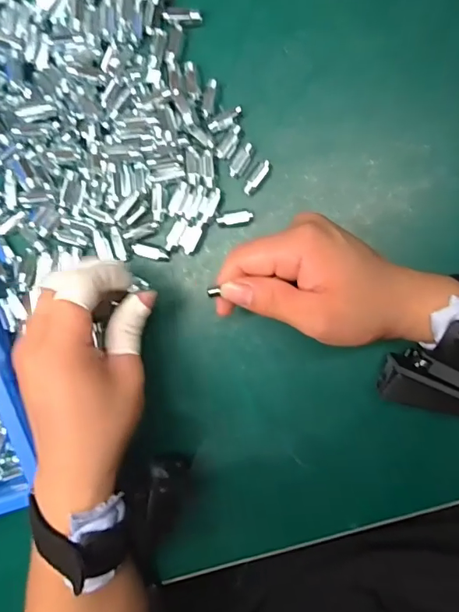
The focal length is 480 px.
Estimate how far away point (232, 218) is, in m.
0.36
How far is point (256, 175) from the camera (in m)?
0.36
